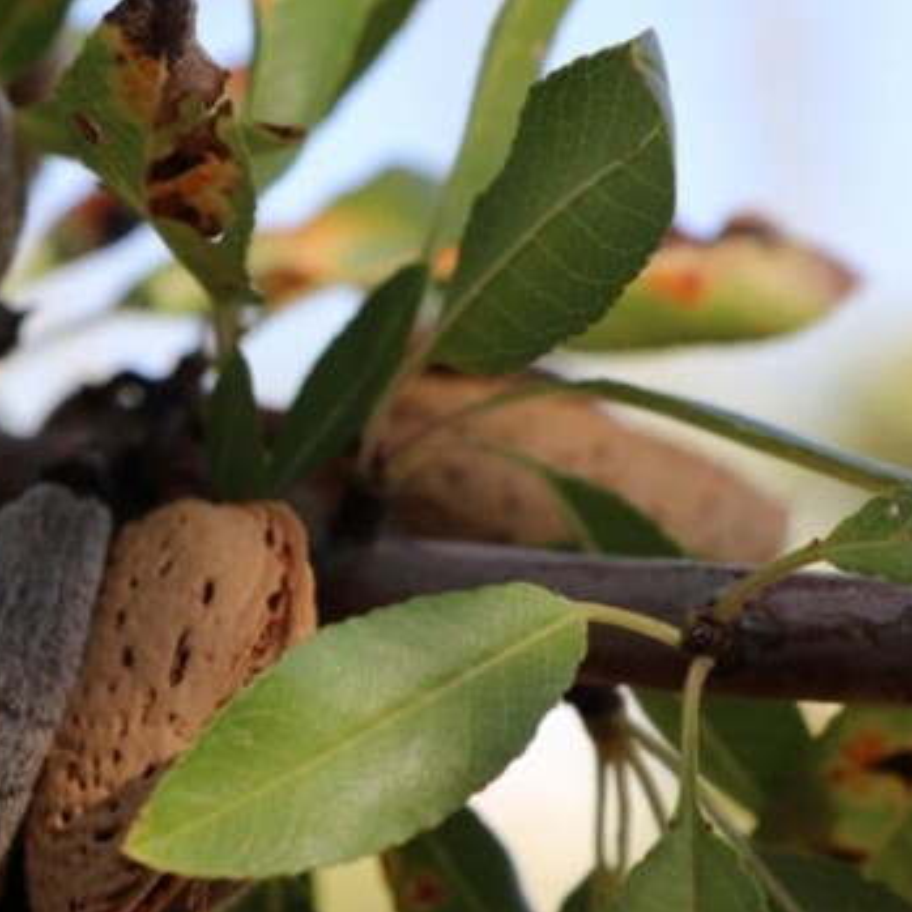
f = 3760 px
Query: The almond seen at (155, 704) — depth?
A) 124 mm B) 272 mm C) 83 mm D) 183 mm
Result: B)
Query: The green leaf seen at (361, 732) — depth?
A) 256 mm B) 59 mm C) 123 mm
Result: A)
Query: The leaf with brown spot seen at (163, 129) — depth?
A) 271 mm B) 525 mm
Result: A)
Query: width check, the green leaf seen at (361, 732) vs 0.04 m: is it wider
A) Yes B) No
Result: B)
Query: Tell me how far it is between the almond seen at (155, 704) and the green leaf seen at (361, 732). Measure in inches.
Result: 0.8 in
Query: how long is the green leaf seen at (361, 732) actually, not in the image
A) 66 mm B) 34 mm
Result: B)
